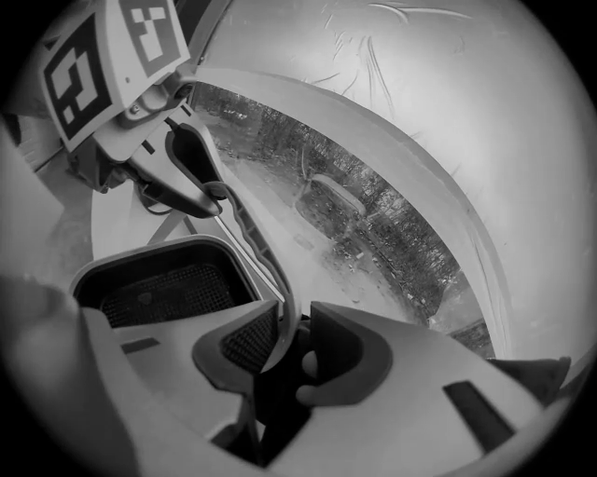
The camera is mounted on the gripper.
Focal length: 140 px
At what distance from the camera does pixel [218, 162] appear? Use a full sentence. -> From where the picture was taken, pixel [218, 162] is about 13.9 centimetres away.
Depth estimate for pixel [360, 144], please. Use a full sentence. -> From the viewpoint of this photo, pixel [360, 144] is 12.7 centimetres away.
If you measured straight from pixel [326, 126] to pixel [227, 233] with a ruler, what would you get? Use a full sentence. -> Measured in 3D, the distance from pixel [326, 126] to pixel [227, 233] is 37.3 centimetres.
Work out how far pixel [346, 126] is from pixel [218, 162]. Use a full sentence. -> A string stretched from pixel [346, 126] to pixel [218, 162] would measure 14.8 centimetres.
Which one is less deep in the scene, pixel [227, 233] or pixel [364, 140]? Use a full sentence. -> The nearer to the camera, of pixel [227, 233] and pixel [364, 140], is pixel [364, 140].
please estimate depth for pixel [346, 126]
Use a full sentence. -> The camera is separated from pixel [346, 126] by 12.6 centimetres.
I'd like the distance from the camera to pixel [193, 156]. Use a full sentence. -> The distance from the camera to pixel [193, 156] is 12.2 centimetres.
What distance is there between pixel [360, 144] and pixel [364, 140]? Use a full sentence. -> In the real scene, pixel [360, 144] and pixel [364, 140] are separated by 0.6 centimetres, point to point.
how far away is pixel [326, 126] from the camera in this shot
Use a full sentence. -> The estimated depth of pixel [326, 126] from the camera is 13.8 centimetres.
